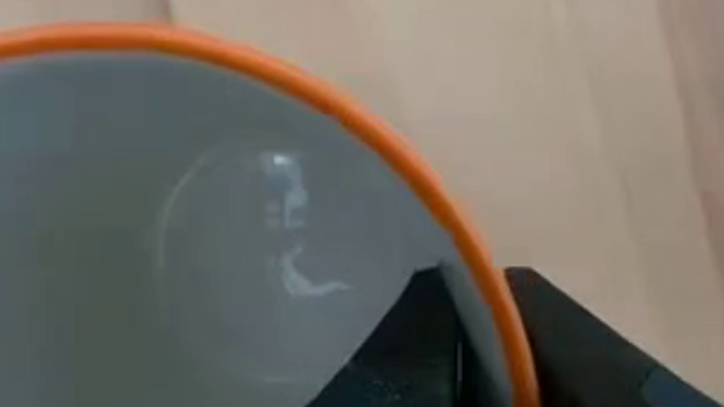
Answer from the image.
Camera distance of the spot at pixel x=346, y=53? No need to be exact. approximately 0.19 m
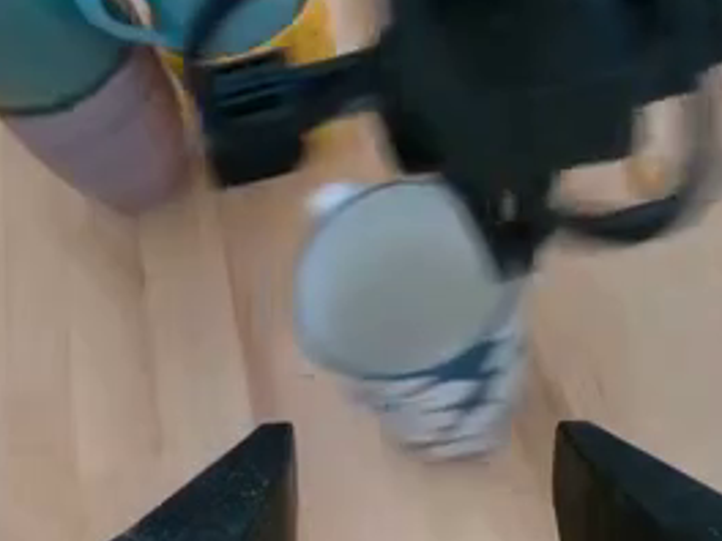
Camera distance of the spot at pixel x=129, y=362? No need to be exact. approximately 0.46 m
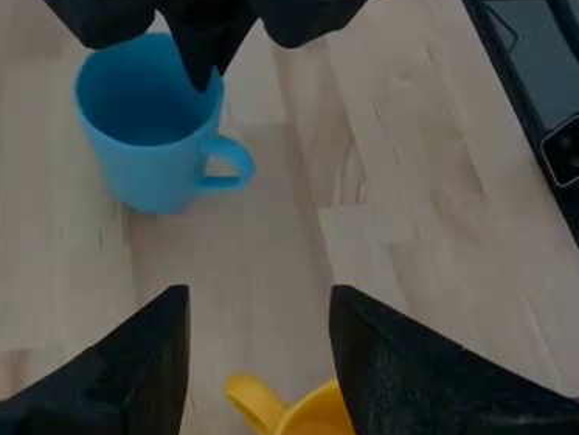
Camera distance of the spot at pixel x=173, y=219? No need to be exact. approximately 0.36 m
